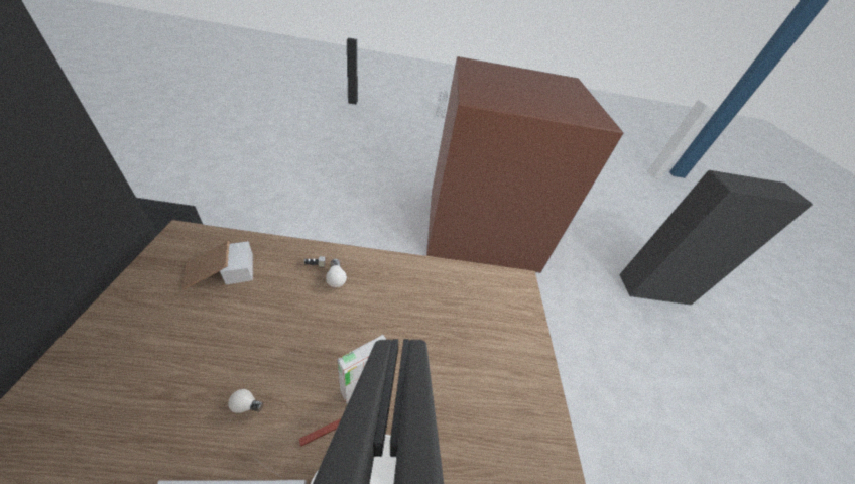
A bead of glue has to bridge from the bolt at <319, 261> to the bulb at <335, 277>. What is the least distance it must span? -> roughly 1.1 cm
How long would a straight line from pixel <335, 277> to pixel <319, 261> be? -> roughly 5.8 cm
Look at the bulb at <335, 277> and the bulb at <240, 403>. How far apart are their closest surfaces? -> roughly 19.0 cm
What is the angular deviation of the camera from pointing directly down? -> roughly 46°
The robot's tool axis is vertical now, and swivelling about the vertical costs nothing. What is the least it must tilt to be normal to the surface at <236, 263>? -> roughly 1°
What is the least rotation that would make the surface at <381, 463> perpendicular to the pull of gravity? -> roughly 26°
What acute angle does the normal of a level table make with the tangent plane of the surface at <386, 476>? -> roughly 89°
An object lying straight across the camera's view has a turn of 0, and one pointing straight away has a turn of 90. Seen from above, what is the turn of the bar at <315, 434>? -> roughly 29°
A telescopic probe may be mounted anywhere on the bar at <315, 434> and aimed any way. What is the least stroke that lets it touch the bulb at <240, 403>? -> roughly 6.0 cm
